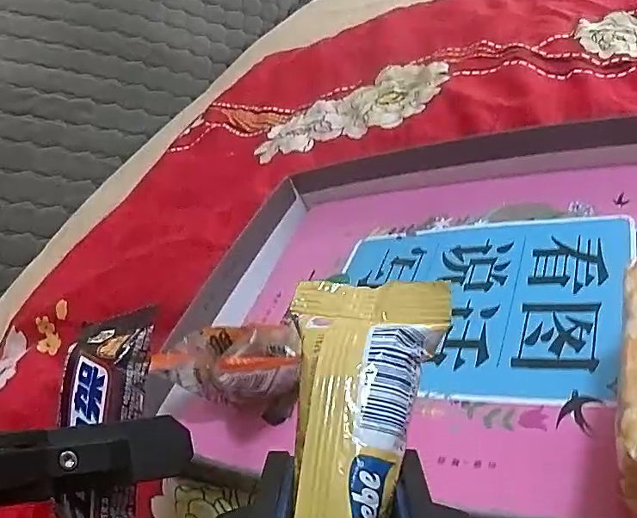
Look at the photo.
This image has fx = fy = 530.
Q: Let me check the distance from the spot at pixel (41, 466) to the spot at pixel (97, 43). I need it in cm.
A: Straight-line distance, the spot at pixel (41, 466) to the spot at pixel (97, 43): 89.6 cm.
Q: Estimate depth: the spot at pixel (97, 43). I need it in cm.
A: Along the camera's viewing axis, the spot at pixel (97, 43) is 82.4 cm out.
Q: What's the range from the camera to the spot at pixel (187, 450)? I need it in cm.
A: The spot at pixel (187, 450) is at a depth of 14.6 cm.
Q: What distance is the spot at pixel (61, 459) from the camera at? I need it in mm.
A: The spot at pixel (61, 459) appears at a camera distance of 118 mm.
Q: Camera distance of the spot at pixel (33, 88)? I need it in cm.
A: The camera sees the spot at pixel (33, 88) at a depth of 73.5 cm.
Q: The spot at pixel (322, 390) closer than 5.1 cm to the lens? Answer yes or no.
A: no
